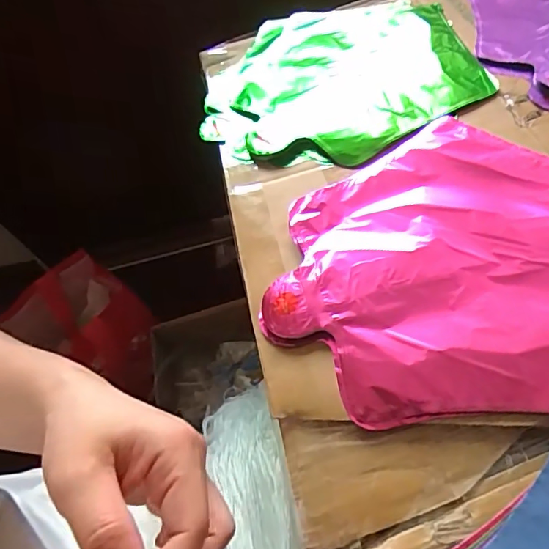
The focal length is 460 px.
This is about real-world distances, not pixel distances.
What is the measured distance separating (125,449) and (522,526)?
18.6cm

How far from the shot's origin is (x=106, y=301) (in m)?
0.956

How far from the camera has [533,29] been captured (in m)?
0.407

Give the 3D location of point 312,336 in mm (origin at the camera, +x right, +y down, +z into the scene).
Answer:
(25, 36, 291)

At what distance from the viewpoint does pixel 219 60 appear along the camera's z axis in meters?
0.503

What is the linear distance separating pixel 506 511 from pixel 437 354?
0.259 ft

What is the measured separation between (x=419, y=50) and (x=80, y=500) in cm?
42.7

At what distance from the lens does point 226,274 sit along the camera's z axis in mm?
1403

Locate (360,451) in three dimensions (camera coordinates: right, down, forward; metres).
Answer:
(0.048, 0.093, 0.259)

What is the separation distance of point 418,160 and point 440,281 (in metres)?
0.112

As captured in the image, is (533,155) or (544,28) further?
(544,28)

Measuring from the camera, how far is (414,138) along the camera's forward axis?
358 millimetres

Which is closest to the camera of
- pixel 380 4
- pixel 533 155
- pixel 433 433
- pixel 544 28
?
pixel 433 433

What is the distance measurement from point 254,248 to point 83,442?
0.155 meters

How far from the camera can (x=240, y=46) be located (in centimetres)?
50.9

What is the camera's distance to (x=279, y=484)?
16.42 inches

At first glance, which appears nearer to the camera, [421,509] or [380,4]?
[421,509]

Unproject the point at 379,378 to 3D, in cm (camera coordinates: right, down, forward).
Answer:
(6.0, 5.7, 26.4)

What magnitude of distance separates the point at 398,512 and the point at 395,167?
0.749 ft

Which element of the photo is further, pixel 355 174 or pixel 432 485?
pixel 355 174

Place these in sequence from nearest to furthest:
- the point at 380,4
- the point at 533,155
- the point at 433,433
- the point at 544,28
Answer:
the point at 433,433
the point at 533,155
the point at 544,28
the point at 380,4

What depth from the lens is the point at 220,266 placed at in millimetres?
1393

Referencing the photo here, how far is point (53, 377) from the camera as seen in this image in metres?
0.281
